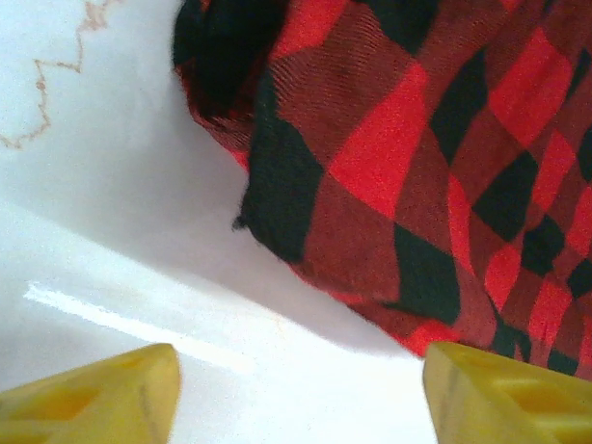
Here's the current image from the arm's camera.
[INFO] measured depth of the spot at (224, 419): 17.8 centimetres
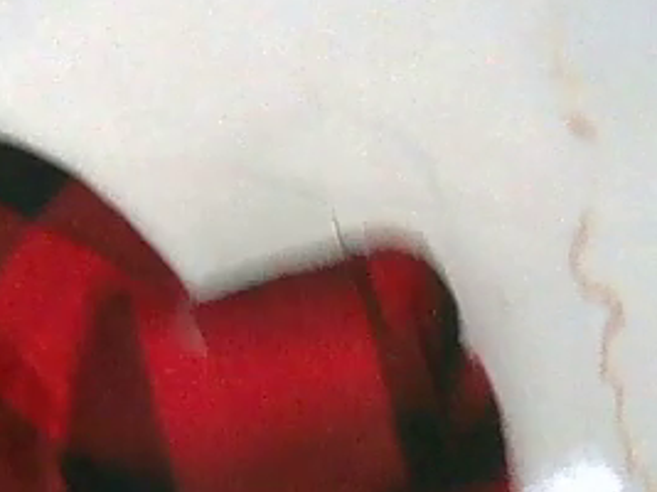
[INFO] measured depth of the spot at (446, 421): 20.3 centimetres
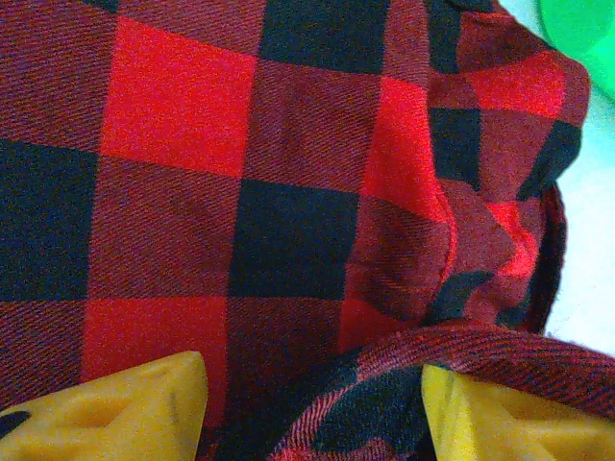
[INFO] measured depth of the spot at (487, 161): 16.2 centimetres
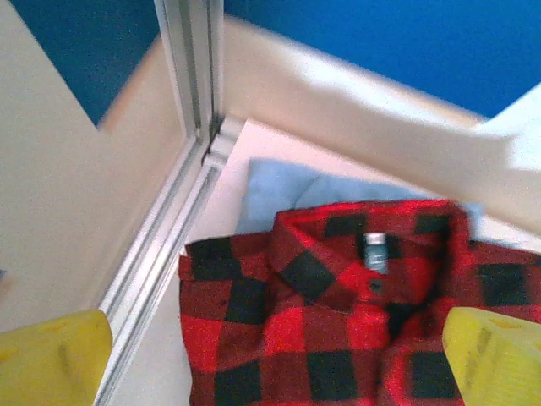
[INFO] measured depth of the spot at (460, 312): 8.6 centimetres
